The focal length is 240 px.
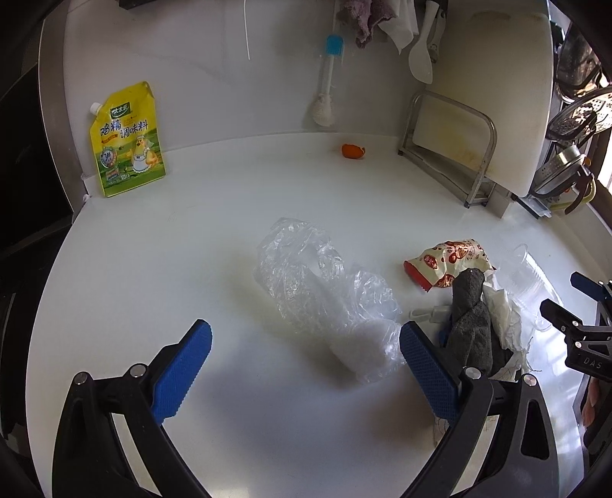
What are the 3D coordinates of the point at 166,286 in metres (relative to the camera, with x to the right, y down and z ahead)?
(-0.130, 0.028, 0.188)

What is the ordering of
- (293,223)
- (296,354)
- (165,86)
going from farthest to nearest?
(165,86), (293,223), (296,354)

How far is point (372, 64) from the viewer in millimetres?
319

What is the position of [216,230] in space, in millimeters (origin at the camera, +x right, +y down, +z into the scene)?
(-99, -28, 245)

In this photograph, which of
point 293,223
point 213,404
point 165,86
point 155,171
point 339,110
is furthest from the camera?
point 339,110

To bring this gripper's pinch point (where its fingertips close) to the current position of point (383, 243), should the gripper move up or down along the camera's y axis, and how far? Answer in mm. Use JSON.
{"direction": "up", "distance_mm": 49}

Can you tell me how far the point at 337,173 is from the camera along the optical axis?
0.36 meters

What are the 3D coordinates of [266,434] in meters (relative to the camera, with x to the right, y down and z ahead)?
(-0.025, 0.113, 0.117)

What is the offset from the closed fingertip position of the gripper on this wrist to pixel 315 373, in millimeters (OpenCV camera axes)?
(7, 48, 20)

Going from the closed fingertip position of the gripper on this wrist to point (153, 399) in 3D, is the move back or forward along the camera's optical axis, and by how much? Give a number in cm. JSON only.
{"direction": "back", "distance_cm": 7.6}

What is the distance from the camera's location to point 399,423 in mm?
123

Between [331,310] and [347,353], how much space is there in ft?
0.10

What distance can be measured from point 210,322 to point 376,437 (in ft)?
0.49

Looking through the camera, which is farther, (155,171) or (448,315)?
(155,171)

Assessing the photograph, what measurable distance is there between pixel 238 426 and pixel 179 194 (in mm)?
303

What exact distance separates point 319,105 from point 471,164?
28.8 centimetres

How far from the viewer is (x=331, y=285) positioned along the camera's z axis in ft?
0.51

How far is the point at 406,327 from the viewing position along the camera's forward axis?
0.10m

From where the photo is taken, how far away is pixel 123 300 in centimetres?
17.0

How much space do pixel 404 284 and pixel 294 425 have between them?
0.521 feet

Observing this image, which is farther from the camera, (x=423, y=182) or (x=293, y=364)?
(x=423, y=182)

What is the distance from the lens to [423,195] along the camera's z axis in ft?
1.14

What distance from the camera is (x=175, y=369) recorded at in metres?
0.07

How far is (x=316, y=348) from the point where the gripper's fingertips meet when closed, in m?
0.05

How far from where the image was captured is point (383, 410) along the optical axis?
0.429ft

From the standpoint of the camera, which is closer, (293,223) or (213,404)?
(213,404)

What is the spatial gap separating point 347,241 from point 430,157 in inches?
13.29
